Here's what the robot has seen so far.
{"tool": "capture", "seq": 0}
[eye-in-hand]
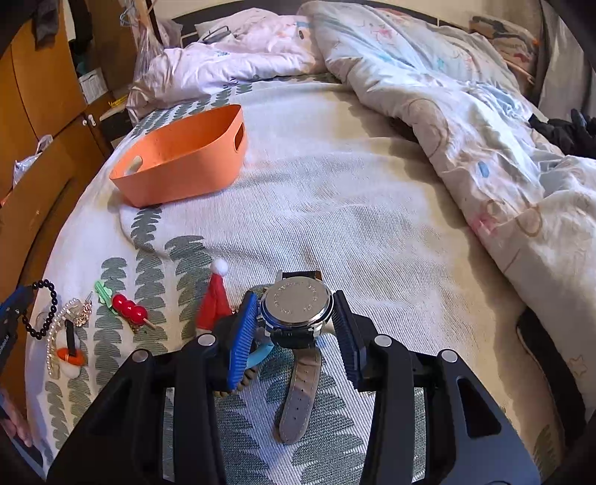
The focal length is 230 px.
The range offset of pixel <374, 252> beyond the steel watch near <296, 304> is 9.2cm.
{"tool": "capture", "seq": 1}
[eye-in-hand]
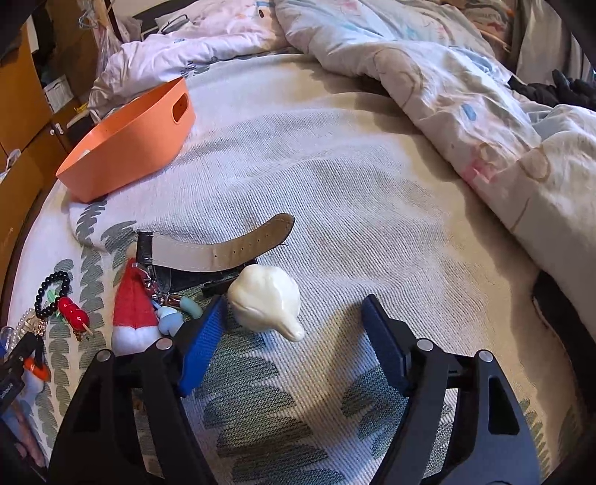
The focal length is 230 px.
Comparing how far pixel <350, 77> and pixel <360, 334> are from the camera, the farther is pixel <350, 77>.
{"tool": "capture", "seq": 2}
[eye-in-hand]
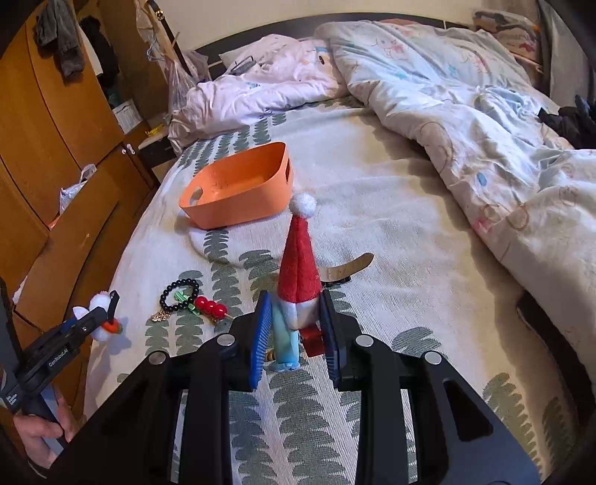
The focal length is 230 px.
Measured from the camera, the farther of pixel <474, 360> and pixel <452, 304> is pixel <452, 304>.
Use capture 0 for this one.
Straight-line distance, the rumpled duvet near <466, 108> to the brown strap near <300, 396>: 39.8cm.
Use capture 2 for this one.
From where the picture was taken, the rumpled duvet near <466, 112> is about 28.4cm away.
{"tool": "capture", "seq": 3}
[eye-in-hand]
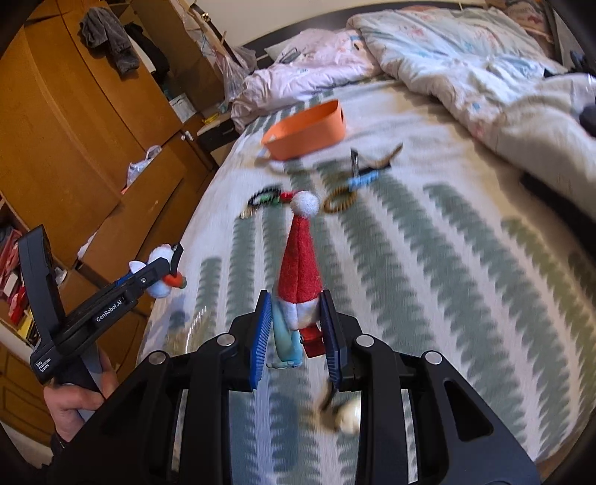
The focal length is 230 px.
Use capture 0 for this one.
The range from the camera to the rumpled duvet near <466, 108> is 22.7cm.
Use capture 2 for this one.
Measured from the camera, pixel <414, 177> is 34.2cm away.
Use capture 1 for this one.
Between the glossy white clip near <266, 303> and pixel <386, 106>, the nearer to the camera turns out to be the glossy white clip near <266, 303>.
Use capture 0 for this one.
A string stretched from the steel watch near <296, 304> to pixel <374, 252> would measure 11.8cm.
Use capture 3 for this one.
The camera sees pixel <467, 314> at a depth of 16.3cm.
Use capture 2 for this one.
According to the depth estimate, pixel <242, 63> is 81.7cm from the camera.
